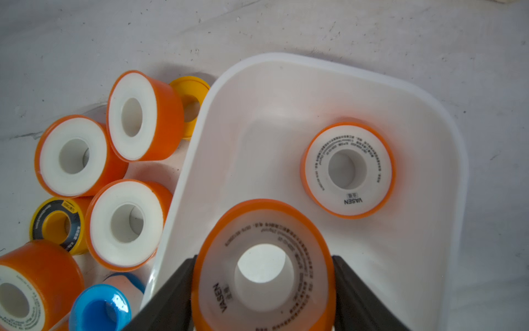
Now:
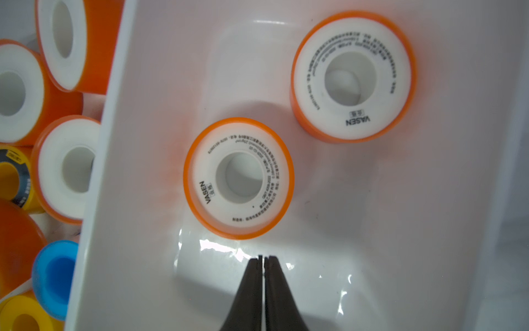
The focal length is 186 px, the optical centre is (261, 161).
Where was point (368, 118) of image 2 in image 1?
[360, 200]
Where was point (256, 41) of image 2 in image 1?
[275, 127]
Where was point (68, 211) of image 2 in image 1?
[111, 258]
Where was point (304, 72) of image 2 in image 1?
[313, 161]
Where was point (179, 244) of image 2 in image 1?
hidden
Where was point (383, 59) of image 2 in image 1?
[371, 156]
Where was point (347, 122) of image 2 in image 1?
[345, 201]
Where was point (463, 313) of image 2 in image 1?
out of view
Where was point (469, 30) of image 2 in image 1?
[428, 154]
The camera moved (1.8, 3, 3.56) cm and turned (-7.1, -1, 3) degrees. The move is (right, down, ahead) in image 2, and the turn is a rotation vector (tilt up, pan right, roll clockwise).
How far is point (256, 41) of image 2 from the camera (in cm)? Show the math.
Same point in image 1: (275, 127)
Lens distortion: small, but non-square pixels can throw off triangulation
Depth ≈ 13.7 cm
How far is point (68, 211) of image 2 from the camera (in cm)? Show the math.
Same point in image 1: (111, 258)
Lens distortion: small, but non-square pixels can throw off triangulation
Depth ≈ 13.3 cm
